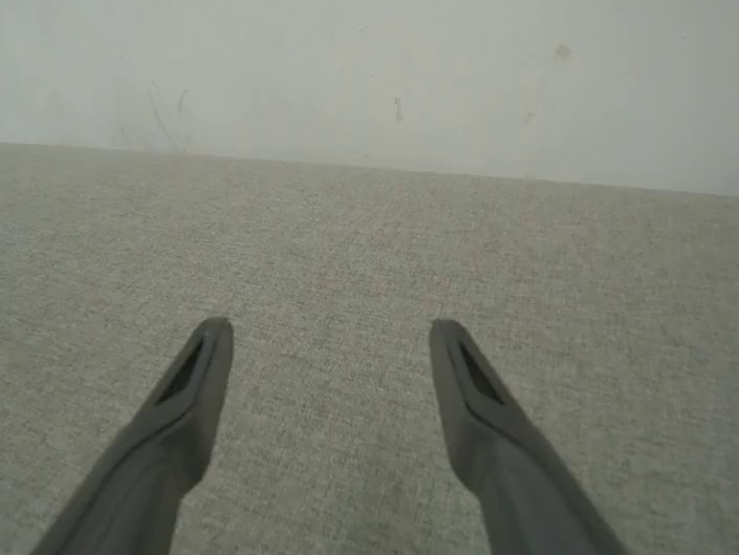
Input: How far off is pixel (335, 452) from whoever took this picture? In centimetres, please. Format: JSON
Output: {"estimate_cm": 14.7}
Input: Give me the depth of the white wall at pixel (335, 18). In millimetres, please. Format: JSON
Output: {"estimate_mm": 414}
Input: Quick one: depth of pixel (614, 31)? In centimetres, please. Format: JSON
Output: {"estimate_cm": 36.0}
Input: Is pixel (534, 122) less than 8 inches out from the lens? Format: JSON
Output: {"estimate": false}
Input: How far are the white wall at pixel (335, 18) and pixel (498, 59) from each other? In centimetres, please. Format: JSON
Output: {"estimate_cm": 13.4}
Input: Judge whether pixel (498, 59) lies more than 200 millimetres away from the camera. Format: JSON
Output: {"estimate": true}
